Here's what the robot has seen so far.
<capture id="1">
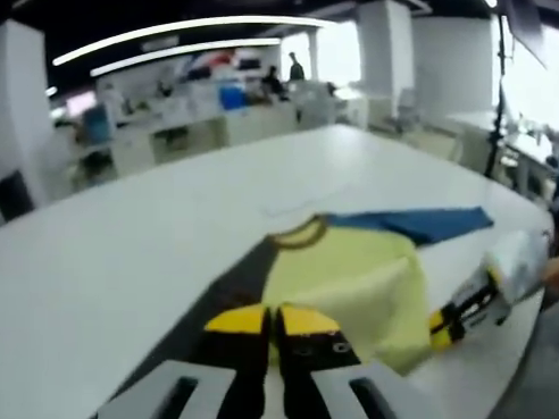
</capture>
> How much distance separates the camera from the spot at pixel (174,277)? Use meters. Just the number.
0.39
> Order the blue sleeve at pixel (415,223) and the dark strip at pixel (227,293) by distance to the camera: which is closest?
dark strip
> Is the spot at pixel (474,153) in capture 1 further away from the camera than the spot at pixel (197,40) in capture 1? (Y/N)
N
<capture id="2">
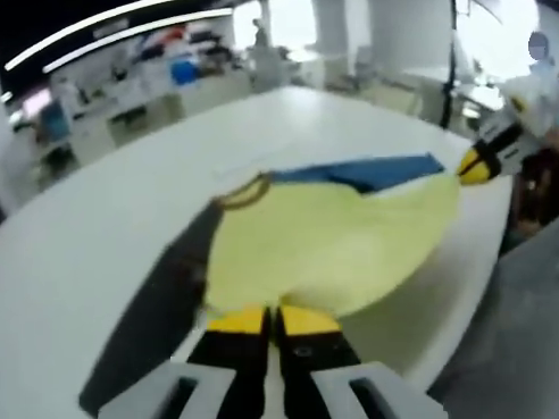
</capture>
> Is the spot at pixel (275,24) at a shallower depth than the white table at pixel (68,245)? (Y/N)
N
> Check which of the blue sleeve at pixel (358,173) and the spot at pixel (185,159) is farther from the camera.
spot at pixel (185,159)
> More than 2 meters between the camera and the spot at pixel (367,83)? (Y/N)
Y
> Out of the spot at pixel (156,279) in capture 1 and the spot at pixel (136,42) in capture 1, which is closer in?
spot at pixel (156,279) in capture 1
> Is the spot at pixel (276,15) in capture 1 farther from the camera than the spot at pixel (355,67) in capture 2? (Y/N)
Y
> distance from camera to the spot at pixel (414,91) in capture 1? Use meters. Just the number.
3.25
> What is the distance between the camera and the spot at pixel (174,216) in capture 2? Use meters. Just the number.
0.47
